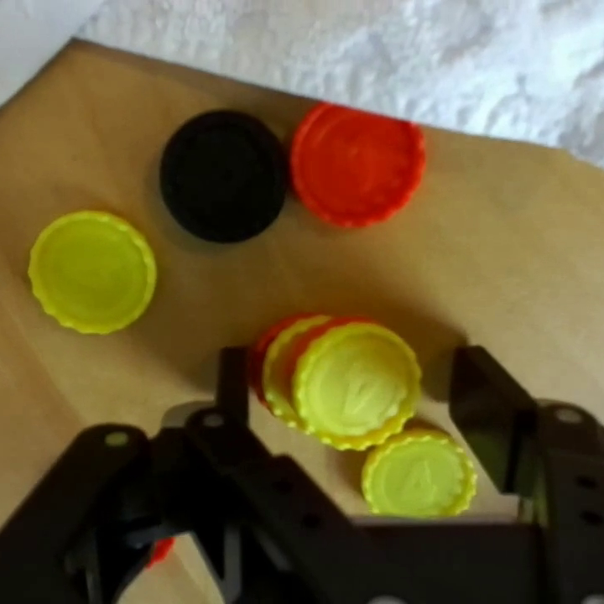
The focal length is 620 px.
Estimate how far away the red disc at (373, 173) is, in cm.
14.7
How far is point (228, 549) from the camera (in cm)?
10.5
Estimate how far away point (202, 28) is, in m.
0.14
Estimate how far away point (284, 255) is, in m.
0.16
